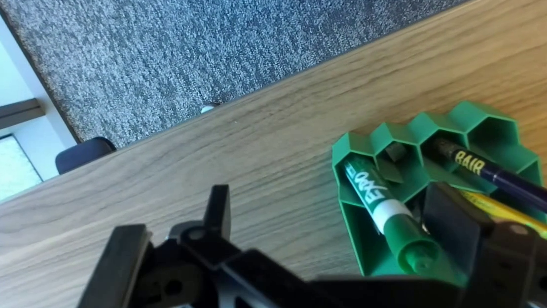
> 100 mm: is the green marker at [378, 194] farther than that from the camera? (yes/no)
Yes
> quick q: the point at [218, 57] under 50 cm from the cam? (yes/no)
No
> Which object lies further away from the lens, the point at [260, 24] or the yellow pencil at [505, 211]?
The point at [260, 24]
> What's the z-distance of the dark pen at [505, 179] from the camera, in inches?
7.0 in
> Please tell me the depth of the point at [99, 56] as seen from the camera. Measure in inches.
41.6 in
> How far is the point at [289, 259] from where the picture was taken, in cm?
30.7 cm
